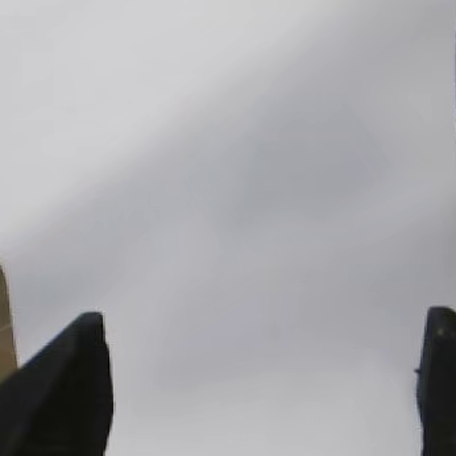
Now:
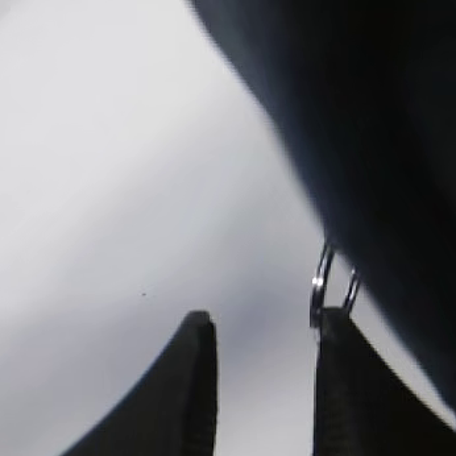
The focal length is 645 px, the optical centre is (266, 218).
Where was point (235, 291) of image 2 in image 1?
[338, 165]
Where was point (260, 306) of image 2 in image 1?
[360, 178]
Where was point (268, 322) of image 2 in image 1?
[366, 190]
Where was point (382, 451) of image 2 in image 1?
on the gripper
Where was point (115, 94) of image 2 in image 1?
out of view
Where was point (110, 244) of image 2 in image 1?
[221, 115]
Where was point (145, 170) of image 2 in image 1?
[255, 64]
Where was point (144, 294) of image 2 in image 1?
[254, 156]
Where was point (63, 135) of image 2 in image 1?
[173, 23]
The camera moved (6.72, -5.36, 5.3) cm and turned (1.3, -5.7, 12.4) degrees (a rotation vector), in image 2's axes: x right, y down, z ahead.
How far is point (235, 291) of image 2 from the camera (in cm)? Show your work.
In image 1: (338, 165)
Lens distortion: small
Without the rotation = (338, 165) rotated by (-1.3, 5.7, -12.4) degrees = (391, 158)
Shift in x = 391 - 235 = 156 px
Pixels from centre = 391 - 266 = 125 px
Depth = (focal length · move right - pixels from centre · move ahead) / shift = (645 · 6.72 - 125 · 5.3) / 156 = (4334.4 - 662.5) / 156 = 3671.9 / 156 = 23.5 cm
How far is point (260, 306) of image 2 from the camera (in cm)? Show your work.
In image 1: (360, 178)
Lens distortion: small
Without the rotation = (360, 178) rotated by (-1.3, 5.7, -12.4) degrees = (417, 165)
Shift in x = 417 - 260 = 157 px
Pixels from centre = 417 - 266 = 151 px
Depth = (focal length · move right - pixels from centre · move ahead) / shift = (645 · 6.72 - 151 · 5.3) / 157 = (4334.4 - 800.3) / 157 = 3534.1 / 157 = 22.5 cm
